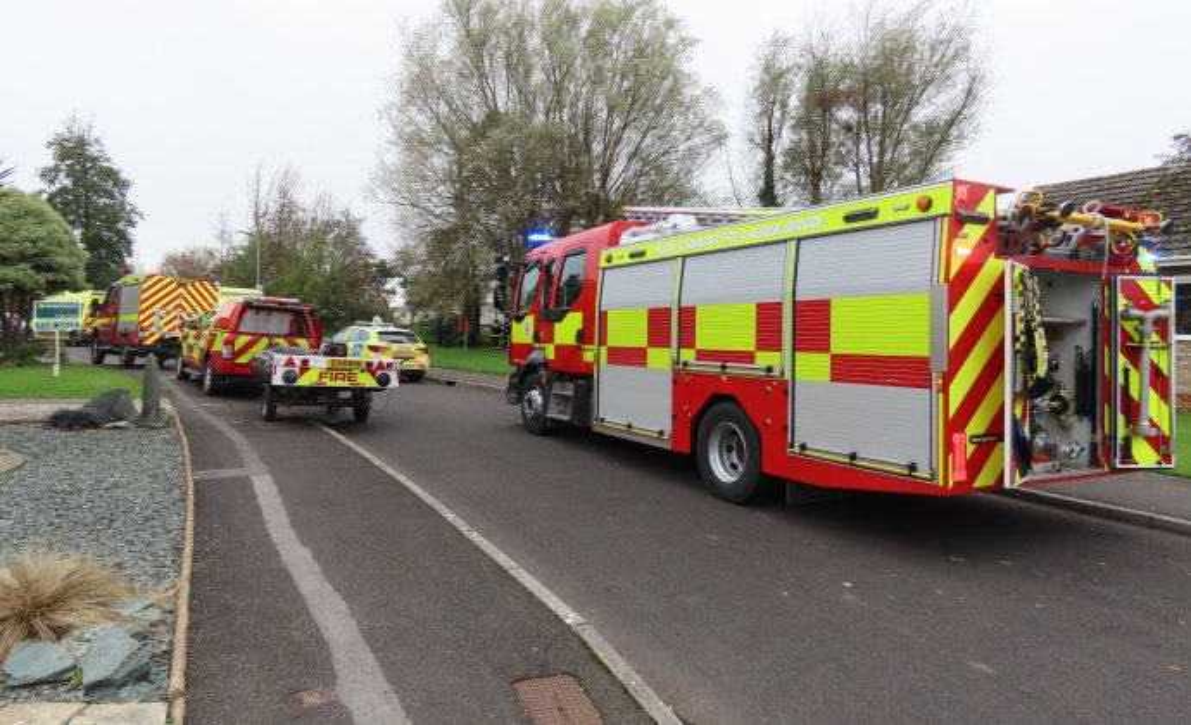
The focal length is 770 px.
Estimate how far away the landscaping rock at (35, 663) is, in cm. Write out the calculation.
Endpoints: (3, 669), (75, 657)
Actual size ~ 31.3 cm
Apparent size = sqrt((75 - 3)**2 + (669 - 657)**2) = 73 px
Distance = focal length * actual size / apparent size = 770 * 31.3 / 73 = 330.2 cm
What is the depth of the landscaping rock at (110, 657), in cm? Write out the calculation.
Endpoints: (78, 662), (149, 662)
Actual size ~ 29.7 cm
Apparent size = 149 - 78 = 71 px
Distance = focal length * actual size / apparent size = 770 * 29.7 / 71 = 322.1 cm
